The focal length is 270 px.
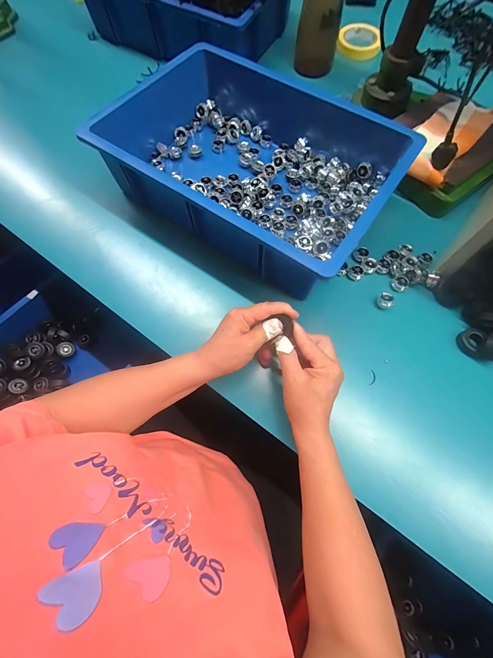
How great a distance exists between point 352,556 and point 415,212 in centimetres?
55.3

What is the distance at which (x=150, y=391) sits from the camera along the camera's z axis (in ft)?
1.079

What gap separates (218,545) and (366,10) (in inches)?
52.57

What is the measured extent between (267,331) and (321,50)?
783mm

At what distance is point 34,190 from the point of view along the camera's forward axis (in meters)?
1.368

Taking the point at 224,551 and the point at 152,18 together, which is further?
the point at 152,18

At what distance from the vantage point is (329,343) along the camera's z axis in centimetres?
34.9

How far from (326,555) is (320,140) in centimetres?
63.9

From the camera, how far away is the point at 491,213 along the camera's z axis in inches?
18.94

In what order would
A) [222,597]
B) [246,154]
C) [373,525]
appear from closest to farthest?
[222,597], [373,525], [246,154]

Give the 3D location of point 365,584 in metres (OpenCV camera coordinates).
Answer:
(0.106, 0.227, 0.244)

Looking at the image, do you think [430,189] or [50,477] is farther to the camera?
[430,189]

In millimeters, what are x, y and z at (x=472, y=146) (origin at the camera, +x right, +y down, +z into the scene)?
(410, -331, 499)

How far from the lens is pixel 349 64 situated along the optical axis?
26.75 inches

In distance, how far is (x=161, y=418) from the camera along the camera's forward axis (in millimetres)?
514

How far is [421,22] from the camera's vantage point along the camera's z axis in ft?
1.511

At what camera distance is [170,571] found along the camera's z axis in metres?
0.190

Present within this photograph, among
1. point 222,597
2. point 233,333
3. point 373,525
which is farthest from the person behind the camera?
point 373,525

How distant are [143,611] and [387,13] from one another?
82.8cm

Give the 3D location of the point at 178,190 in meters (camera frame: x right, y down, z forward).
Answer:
(-0.094, -0.191, 0.378)

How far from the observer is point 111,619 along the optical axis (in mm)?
152

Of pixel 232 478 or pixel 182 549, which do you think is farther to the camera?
pixel 232 478

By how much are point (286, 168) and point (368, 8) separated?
2.504 feet
